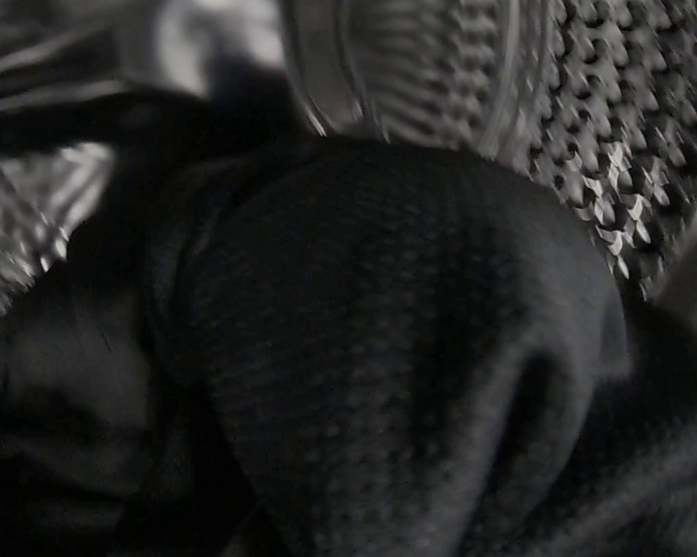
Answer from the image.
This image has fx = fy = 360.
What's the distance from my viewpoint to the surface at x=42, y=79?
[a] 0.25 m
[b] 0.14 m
b

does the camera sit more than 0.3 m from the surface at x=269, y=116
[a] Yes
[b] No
b

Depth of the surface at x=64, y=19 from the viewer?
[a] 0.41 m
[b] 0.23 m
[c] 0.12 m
c

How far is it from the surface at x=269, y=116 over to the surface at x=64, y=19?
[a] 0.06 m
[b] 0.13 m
b

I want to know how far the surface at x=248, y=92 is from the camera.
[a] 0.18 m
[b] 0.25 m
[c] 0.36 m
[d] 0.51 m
a

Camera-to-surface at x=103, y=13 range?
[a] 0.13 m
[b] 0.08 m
a

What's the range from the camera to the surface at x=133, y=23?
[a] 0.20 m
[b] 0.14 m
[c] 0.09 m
b

